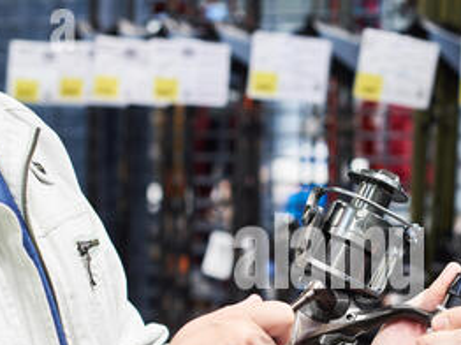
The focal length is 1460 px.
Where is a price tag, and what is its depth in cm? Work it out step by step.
Location: (396, 69)
Opposite edges: (359, 58), (433, 80)
Size in the image = sqrt((433 - 359)^2 + (80 - 58)^2) = 77 px
Physical size ≈ 11.3 cm
Depth = focal length * physical size / size in the image = 1460 * 11.3 / 77 = 214.3 cm
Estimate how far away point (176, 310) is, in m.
2.61
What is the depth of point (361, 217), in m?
1.29
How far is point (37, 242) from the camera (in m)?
1.27
